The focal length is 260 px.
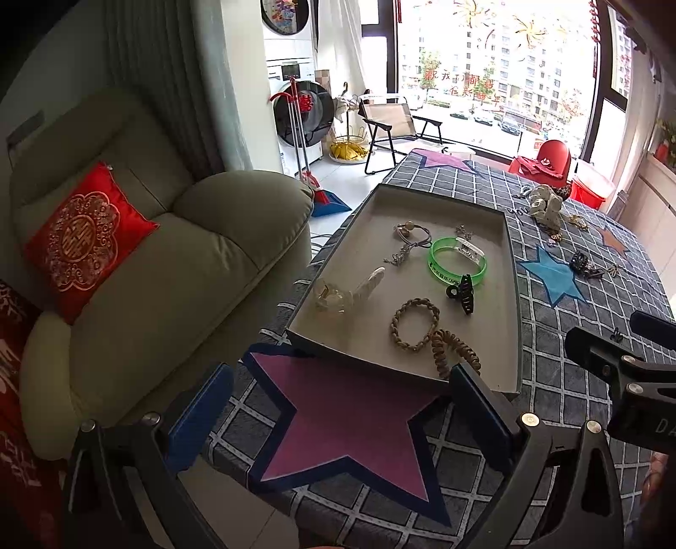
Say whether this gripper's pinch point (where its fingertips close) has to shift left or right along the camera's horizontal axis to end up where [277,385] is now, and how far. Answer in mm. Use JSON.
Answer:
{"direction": "left", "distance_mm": 57}

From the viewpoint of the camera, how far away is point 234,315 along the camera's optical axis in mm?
528

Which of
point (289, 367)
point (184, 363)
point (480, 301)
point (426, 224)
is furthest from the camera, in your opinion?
point (184, 363)

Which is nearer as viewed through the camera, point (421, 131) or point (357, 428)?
point (357, 428)

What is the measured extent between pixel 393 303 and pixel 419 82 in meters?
2.257

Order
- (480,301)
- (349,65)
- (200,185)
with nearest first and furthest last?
1. (480,301)
2. (200,185)
3. (349,65)

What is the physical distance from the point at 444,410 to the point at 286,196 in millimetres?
529

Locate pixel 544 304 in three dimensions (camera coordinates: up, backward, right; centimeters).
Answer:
(-2.0, -25.9, 26.0)

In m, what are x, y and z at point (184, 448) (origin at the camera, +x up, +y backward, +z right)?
(-0.052, -0.062, -0.051)

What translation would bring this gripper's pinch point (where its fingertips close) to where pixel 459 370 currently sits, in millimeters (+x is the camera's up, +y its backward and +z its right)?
(0, 31, 50)

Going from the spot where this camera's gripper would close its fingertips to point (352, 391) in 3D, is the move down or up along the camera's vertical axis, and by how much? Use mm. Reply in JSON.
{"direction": "down", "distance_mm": 54}

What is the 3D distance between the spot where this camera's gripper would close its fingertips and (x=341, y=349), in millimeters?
112

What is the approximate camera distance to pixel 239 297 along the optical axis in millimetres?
523

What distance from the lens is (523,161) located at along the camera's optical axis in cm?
129.0

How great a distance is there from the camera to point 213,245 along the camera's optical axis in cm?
49.7

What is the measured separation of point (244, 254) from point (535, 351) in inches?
20.39

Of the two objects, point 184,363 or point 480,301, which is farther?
point 184,363

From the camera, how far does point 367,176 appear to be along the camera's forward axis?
5.723ft

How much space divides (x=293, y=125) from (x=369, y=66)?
1199 mm

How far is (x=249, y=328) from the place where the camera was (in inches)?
21.97

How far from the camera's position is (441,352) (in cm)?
21.5

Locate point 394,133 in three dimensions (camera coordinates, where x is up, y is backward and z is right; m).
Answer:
(1.054, -1.518, 0.362)

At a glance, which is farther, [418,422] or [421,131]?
[421,131]

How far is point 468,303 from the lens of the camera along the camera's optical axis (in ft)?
0.827

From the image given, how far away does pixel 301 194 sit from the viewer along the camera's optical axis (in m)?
0.578

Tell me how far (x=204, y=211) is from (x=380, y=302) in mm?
563

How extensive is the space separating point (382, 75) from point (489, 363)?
230.7 centimetres
